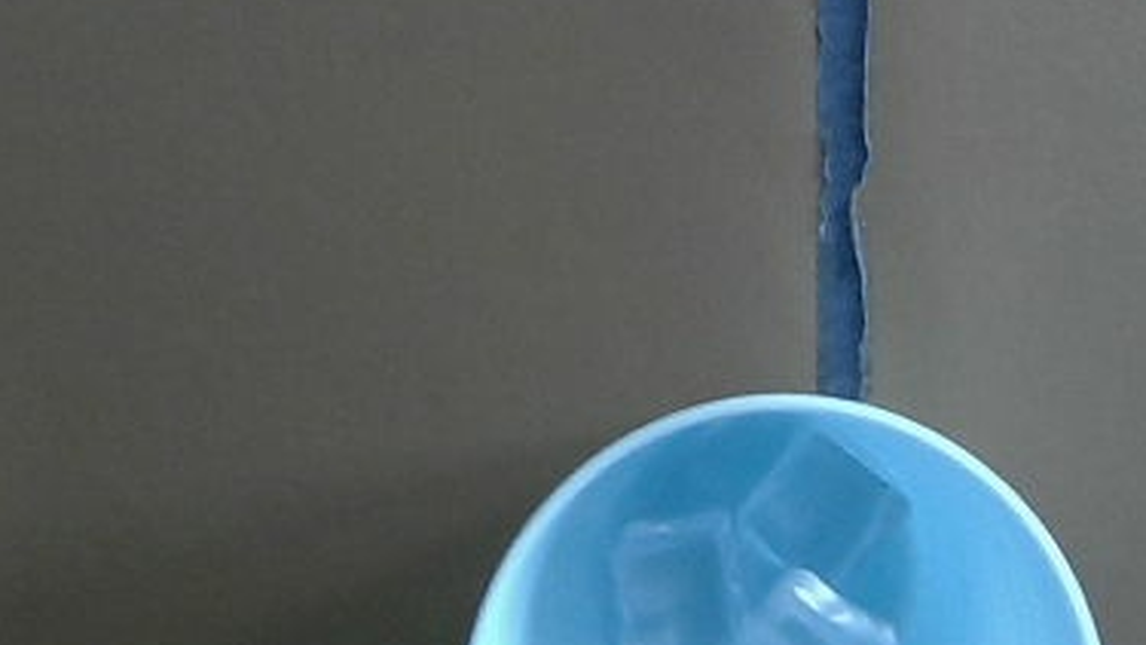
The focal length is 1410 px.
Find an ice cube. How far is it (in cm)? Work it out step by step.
Location: (676, 594)
Opposite edges: (618, 603), (741, 597)
Span in the image = √((741 − 618)² + (603 − 597)²) = 123 px
Physical span ≈ 2.1 cm
Distance = focal length × physical span ÷ span in the image = 1410 × 2.1 ÷ 123 = 24.1 cm
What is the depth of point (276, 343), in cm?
25.4
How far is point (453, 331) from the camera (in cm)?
25.4
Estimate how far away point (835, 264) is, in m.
0.254
